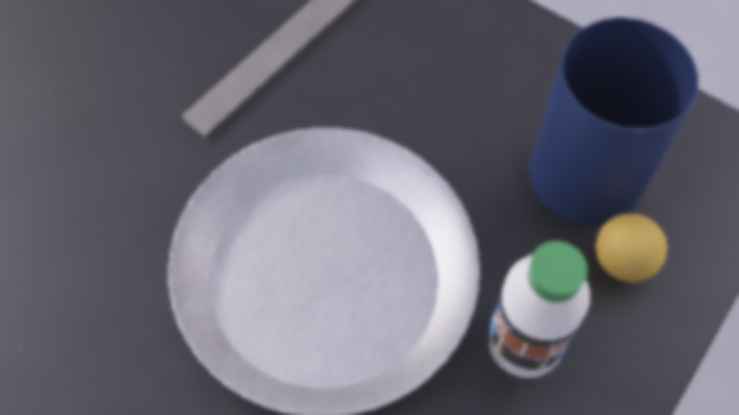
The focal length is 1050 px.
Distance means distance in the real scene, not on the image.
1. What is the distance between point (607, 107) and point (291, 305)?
25.1 centimeters
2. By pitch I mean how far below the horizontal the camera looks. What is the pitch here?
64°
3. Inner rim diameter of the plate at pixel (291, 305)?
19.2 centimeters
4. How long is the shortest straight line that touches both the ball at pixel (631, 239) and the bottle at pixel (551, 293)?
4.2 centimeters
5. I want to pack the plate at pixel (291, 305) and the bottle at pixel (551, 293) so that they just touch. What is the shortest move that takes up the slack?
1.3 centimeters
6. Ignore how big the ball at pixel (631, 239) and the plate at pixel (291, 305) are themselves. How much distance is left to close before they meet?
7.7 centimeters
